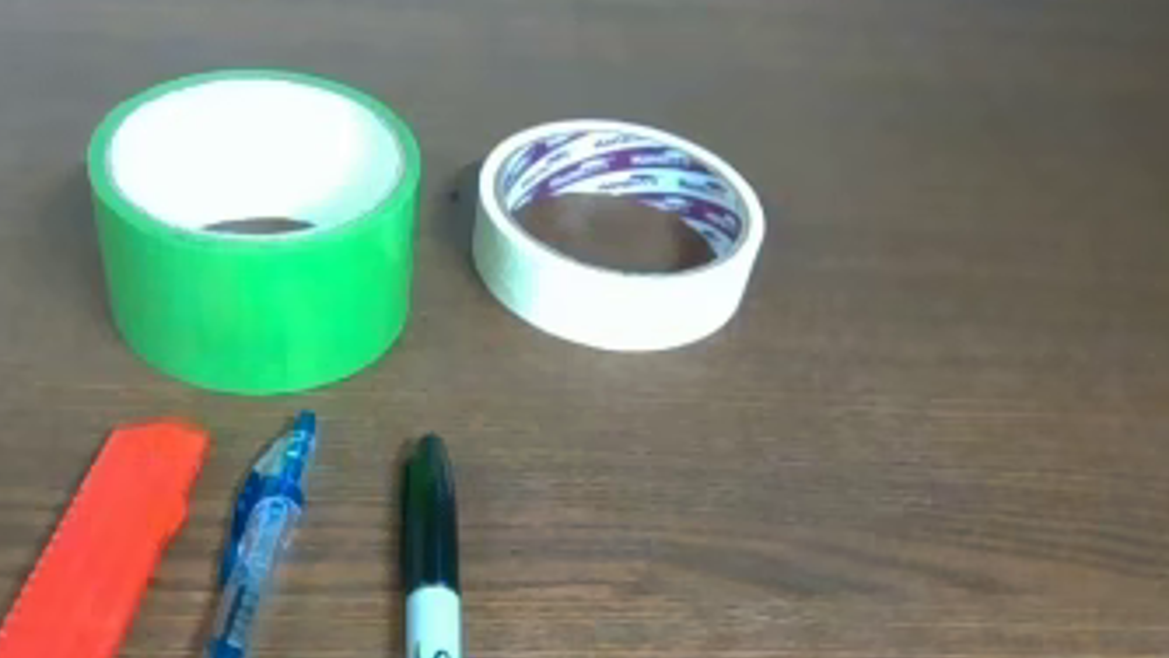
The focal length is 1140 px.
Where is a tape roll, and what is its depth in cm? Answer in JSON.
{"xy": [253, 162], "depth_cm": 35.8}
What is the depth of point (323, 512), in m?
0.29
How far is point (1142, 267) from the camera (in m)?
0.41
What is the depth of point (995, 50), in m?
0.52
